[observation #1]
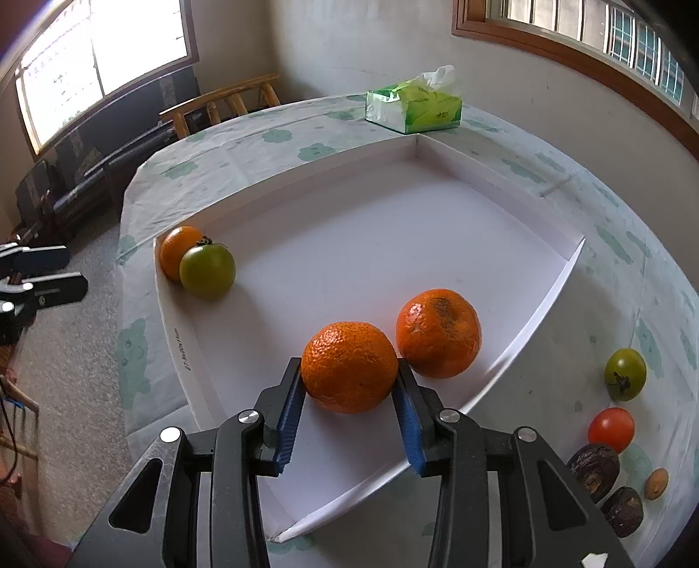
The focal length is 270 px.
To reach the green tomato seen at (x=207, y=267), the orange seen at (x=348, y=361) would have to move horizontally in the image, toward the left.
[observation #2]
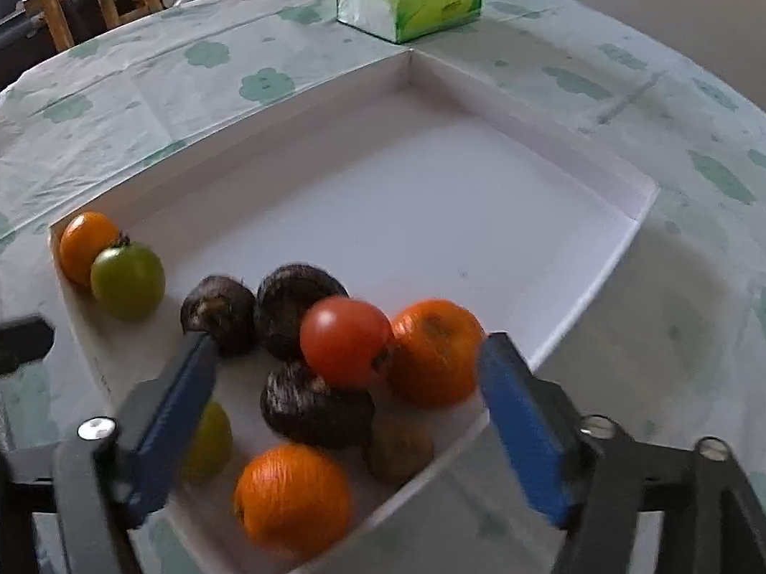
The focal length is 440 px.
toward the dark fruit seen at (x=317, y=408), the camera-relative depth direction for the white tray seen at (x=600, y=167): closer
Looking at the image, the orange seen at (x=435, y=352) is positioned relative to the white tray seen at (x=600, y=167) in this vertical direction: down.
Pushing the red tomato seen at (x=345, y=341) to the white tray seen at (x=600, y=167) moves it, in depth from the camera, farther
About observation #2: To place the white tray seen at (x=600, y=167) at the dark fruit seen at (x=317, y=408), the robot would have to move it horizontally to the left in the image.
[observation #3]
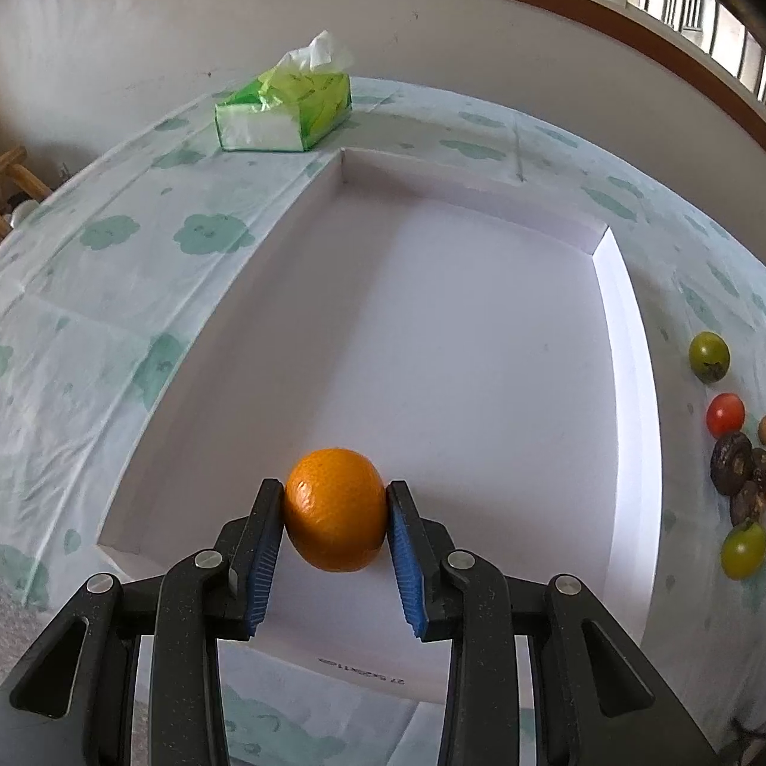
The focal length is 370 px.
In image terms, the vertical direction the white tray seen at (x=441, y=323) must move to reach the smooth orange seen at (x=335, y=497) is down.
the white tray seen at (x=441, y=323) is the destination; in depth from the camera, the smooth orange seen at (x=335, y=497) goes farther
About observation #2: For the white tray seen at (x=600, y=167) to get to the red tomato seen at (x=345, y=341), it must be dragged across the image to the left.
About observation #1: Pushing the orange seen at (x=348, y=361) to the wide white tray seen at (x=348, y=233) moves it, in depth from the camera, farther
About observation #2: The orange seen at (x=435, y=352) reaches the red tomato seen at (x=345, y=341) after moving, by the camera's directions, 3 centimetres left, 1 centimetre up and 1 centimetre back.
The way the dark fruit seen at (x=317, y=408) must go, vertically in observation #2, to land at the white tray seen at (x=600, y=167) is up.
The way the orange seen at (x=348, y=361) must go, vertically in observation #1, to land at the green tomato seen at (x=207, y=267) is up.
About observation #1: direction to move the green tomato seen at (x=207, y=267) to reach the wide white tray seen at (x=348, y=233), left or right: right
